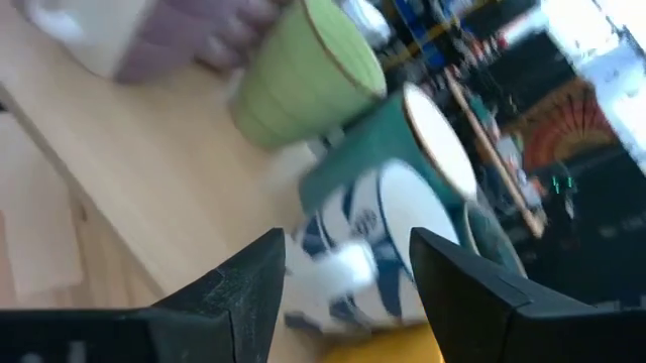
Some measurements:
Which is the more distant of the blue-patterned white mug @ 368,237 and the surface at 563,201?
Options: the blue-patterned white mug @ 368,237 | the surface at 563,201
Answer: the surface at 563,201
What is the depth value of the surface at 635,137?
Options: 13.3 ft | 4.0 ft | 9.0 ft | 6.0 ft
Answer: 9.0 ft
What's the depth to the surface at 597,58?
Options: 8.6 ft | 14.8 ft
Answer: 8.6 ft
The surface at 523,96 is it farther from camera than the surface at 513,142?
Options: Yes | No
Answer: Yes
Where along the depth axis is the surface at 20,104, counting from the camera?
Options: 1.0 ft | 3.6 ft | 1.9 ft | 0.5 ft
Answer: 0.5 ft
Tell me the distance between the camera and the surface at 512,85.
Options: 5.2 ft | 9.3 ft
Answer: 9.3 ft
